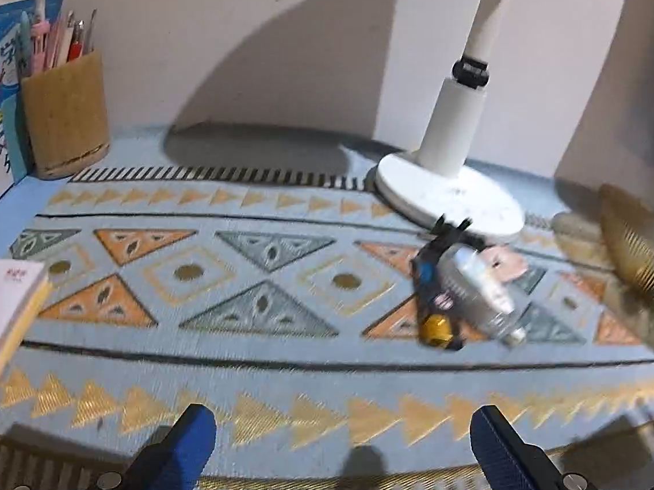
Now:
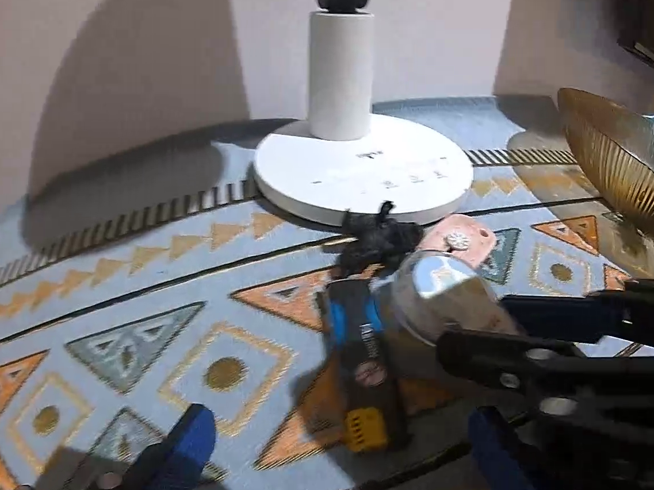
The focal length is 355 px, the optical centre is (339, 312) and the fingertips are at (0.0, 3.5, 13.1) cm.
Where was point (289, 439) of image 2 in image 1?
[384, 326]
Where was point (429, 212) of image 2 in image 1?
[491, 236]
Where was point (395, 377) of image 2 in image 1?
[456, 312]
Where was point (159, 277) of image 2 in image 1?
[300, 216]
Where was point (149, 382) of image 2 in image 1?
[289, 271]
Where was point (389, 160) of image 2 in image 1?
[469, 198]
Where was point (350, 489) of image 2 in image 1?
[418, 364]
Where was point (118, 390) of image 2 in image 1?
[263, 270]
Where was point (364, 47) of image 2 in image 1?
[474, 115]
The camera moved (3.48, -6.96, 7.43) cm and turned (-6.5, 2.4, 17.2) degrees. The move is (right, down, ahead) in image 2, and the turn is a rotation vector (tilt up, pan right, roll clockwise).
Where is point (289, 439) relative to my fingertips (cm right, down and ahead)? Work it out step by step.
In image 1: (384, 326)
Lens distortion: small
With the camera's turn undone = (384, 326) rotated by (6.5, -2.4, -17.2) degrees = (365, 275)
Disparity in y = 275 − 439 = -164 px
Pixels from centre = 275 − 312 = -37 px
Depth = (focal length × move down − pixels from centre × move ahead) / disparity = (355 × (-6.96) − (-37) × 7.43) / (-164) = (-2470.8 − (-274.91)) / (-164) = -2195.89 / (-164) = 13.4 cm
Right of the camera ≈ -2.0 cm
Down from the camera ≈ 5.1 cm
From the fingertips = (right, down, depth) − fingertips = (-2.0, 5.1, 13.4) − (0.0, 3.5, 13.1) = (-2.0, 1.6, 0.3) cm
Between the fingers? maybe
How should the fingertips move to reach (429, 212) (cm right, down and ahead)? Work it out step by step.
In image 1: (491, 236)
Lens distortion: too large to triangulate
Depth by eye ≈ 19.6 cm
Right of the camera ≈ 5.2 cm
Down from the camera ≈ -5.8 cm
From the fingertips = (right, down, depth) − fingertips = (5.2, -5.8, 19.6) − (0.0, 3.5, 13.1) = (5.2, -9.3, 6.5) cm
Between the fingers? no
